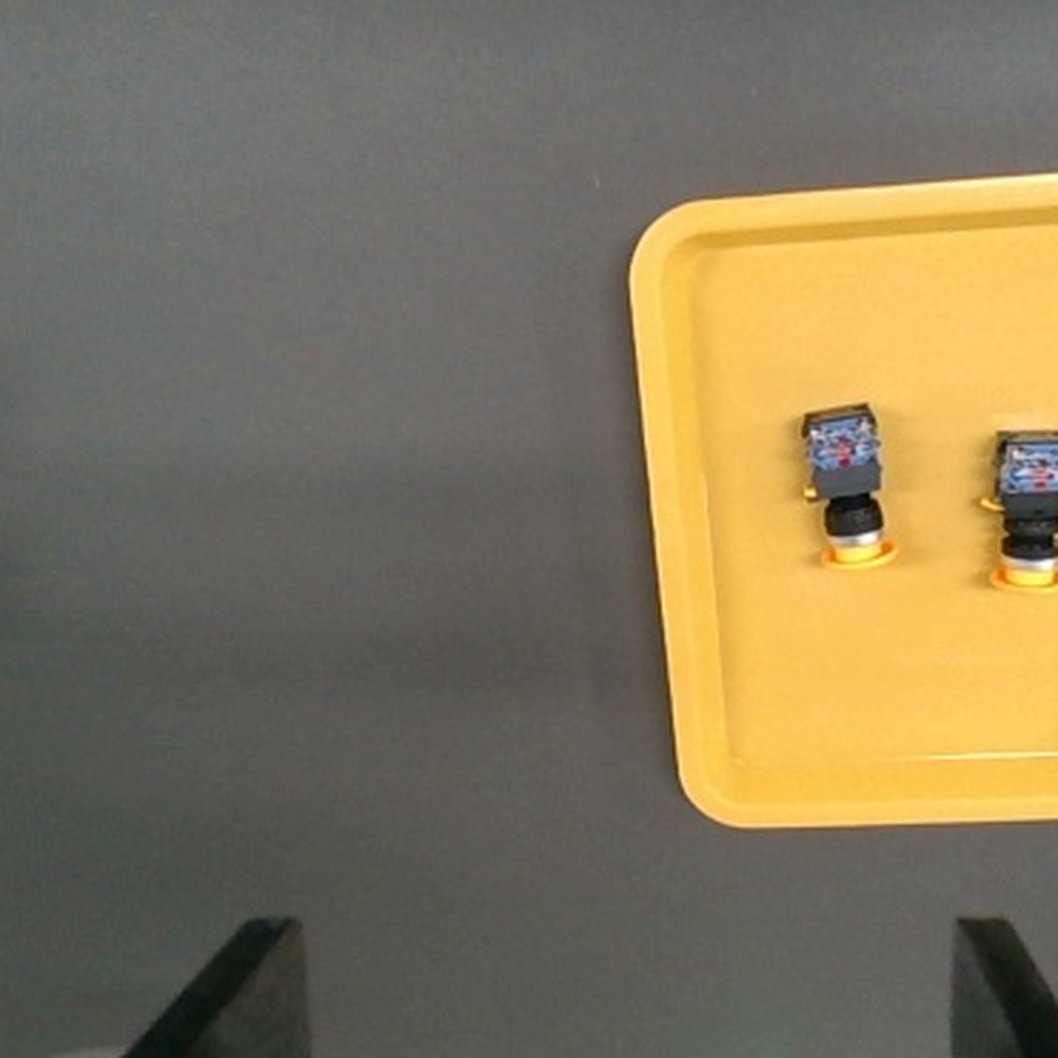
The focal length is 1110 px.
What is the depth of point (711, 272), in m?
0.537
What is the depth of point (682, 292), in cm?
53.6
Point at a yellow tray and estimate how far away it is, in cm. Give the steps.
Pixel: (905, 691)
Edges: (917, 187), (964, 819)
Apparent span = sqrt((964 - 917)^2 + (819 - 187)^2) = 634 px
True span: about 33.3 cm
Depth = focal length * true span / apparent span = 1110 * 33.3 / 634 = 58.3 cm
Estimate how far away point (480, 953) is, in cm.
70.0
